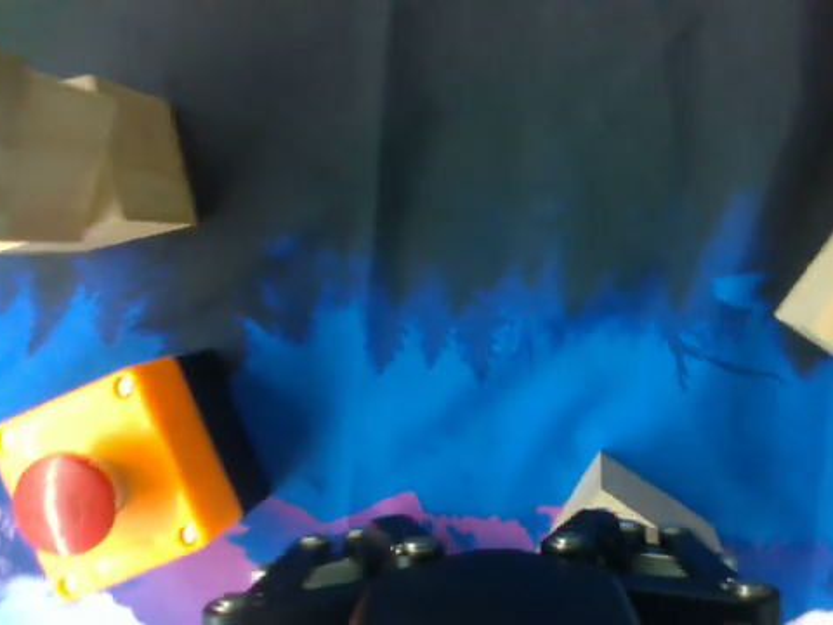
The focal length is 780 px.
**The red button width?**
40 millimetres

